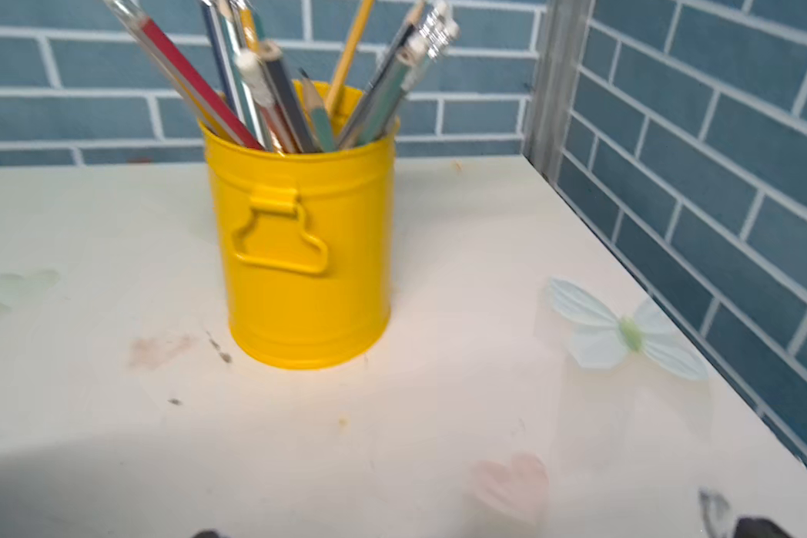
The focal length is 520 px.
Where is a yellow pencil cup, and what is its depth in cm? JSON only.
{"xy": [300, 207], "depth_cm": 23.1}
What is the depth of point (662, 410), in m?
0.297
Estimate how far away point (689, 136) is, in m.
0.401
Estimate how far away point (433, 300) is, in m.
0.345
